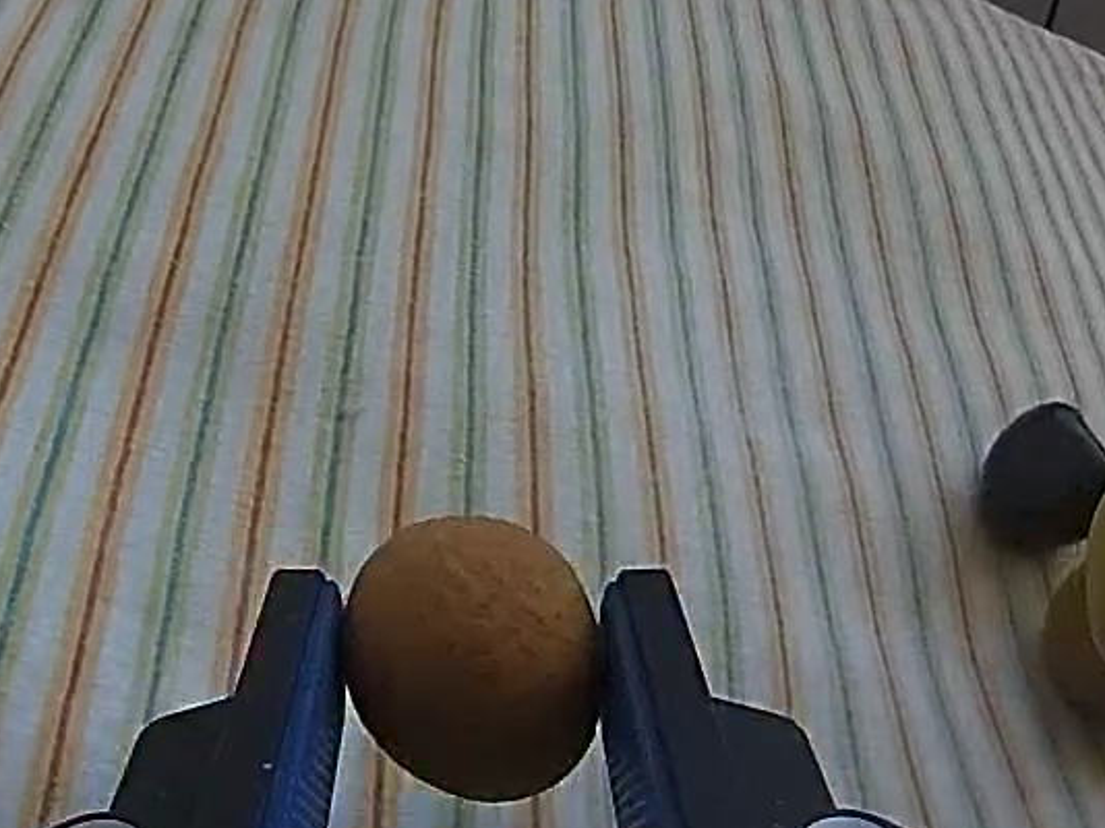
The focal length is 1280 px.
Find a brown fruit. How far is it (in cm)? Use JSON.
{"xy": [472, 657], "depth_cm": 11.0}
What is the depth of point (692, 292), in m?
0.215
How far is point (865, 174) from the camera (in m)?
0.257
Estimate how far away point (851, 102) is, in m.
0.274
